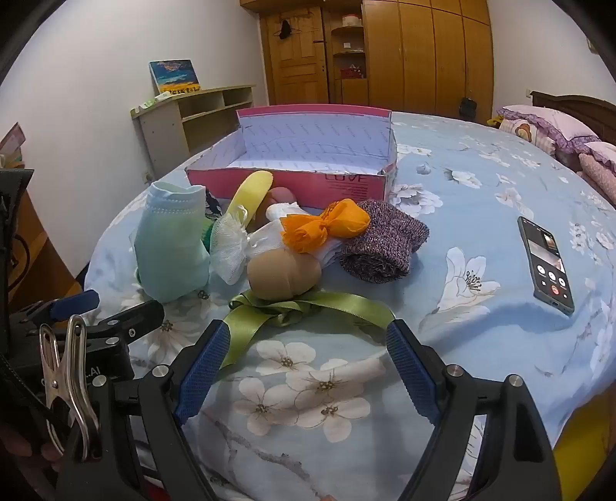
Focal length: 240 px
viewer distance to pixel (436,315) = 16.2 centimetres
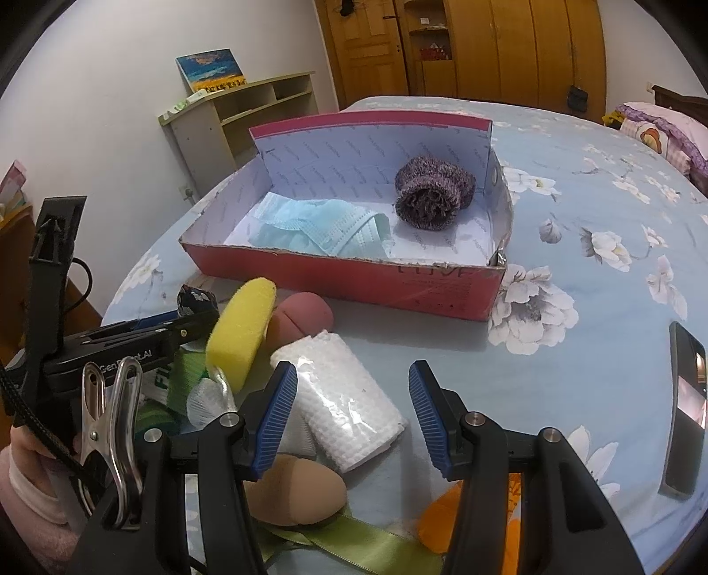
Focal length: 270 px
viewer distance to pixel (292,125) = 25.8 centimetres
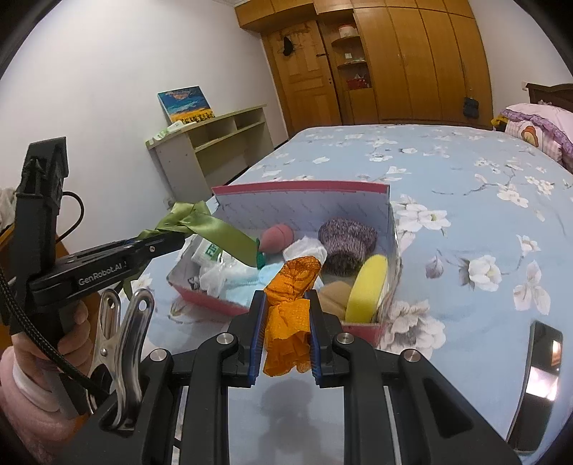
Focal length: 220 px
viewer distance to pixel (172,338) = 24.9 centimetres
